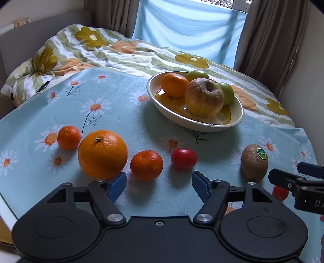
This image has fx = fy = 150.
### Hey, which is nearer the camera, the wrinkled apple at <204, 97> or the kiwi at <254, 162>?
the kiwi

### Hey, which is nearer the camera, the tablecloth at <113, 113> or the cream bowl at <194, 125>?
the cream bowl

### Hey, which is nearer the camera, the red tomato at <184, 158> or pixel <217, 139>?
the red tomato at <184, 158>

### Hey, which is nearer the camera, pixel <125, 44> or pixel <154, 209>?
pixel <154, 209>

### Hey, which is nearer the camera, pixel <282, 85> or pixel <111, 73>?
pixel <111, 73>

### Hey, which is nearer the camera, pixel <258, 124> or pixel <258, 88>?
pixel <258, 124>

